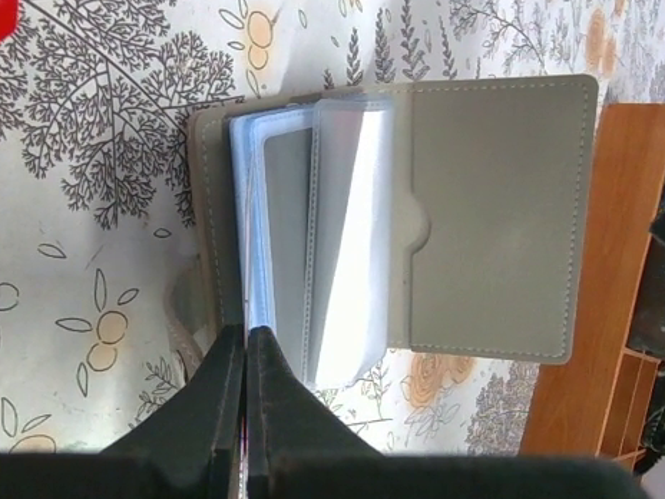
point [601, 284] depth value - 457 mm
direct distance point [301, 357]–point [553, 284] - 90 mm
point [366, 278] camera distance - 211 mm
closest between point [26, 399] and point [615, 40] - Point [26, 399]
